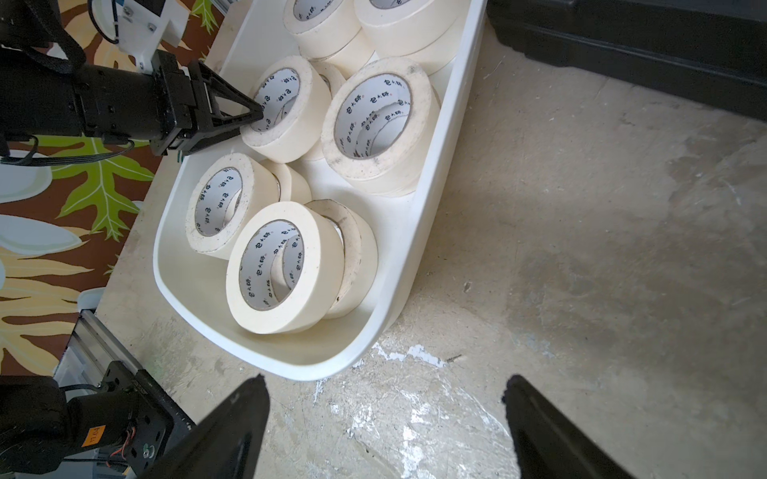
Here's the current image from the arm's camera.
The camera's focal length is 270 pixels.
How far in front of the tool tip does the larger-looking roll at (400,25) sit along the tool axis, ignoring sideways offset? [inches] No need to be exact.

10 in in the pointing direction.

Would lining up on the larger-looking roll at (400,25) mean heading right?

Yes

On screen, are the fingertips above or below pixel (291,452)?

In the image, the fingertips are above pixel (291,452).

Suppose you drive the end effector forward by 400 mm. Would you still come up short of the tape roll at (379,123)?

No

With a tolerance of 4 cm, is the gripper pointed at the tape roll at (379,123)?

No

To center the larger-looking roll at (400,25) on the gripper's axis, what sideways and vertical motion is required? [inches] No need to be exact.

Move 1 in right and 6 in up.

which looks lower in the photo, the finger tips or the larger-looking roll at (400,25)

In the photo, the finger tips appear lower than the larger-looking roll at (400,25).

